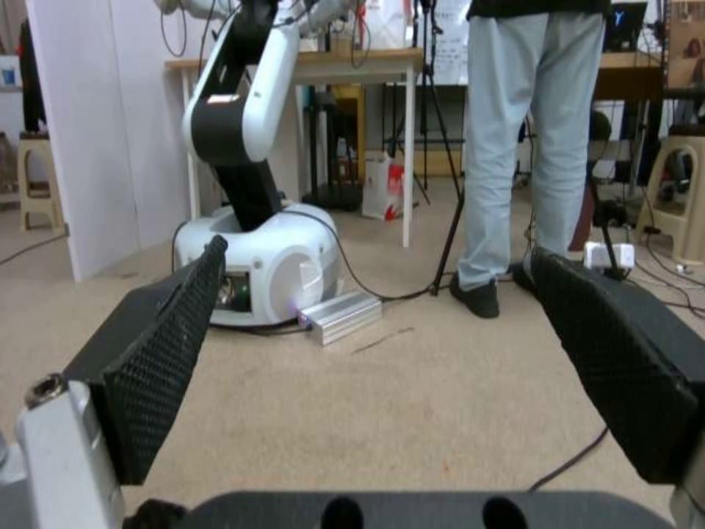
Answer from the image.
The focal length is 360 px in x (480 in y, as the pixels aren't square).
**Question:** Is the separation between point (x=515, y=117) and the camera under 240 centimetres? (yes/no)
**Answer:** yes

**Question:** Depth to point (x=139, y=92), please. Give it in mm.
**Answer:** The camera is 1626 millimetres from point (x=139, y=92).

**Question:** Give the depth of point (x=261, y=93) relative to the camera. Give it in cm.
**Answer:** Roughly 95.3 centimetres from the viewpoint.

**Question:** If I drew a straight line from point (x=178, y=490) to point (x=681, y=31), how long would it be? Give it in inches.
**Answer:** My estimate is 78.6 inches.

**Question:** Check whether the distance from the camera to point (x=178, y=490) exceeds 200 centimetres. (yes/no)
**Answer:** no

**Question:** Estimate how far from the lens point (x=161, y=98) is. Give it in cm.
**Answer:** About 173.8 centimetres from the camera.

